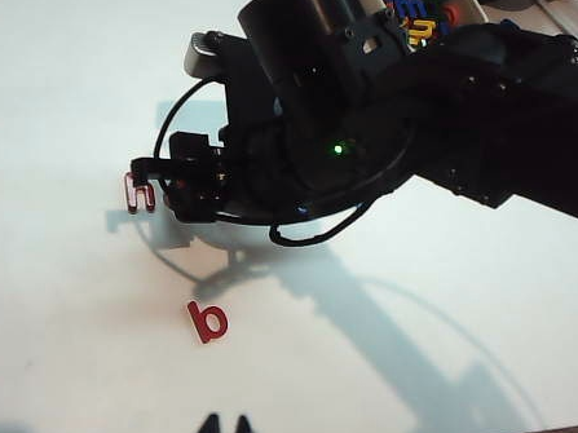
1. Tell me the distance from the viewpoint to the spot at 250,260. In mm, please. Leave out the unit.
471
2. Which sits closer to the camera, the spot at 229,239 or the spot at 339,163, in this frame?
spot at 339,163
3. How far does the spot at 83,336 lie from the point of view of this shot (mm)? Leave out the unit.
406
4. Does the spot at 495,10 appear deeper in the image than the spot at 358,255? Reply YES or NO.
YES
